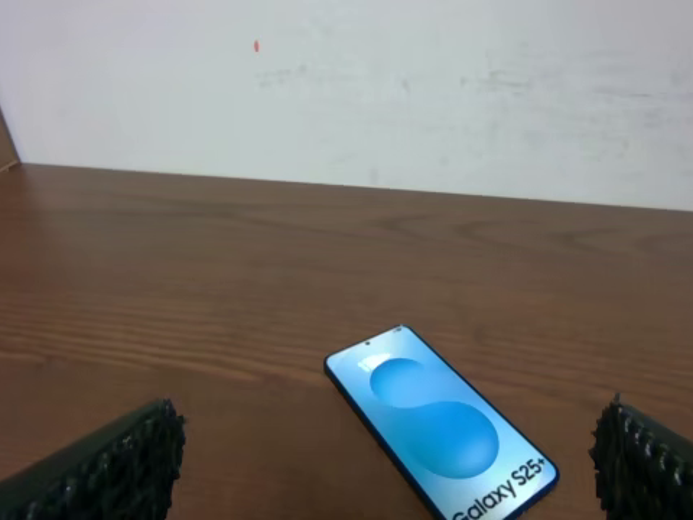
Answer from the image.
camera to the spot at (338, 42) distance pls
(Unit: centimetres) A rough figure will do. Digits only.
53
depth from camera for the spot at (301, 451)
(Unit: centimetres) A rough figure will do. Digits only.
28
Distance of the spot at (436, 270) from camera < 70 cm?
yes
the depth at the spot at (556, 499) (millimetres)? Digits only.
250
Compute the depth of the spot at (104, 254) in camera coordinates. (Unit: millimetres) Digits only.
481
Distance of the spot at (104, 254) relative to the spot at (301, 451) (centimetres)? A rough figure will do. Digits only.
31
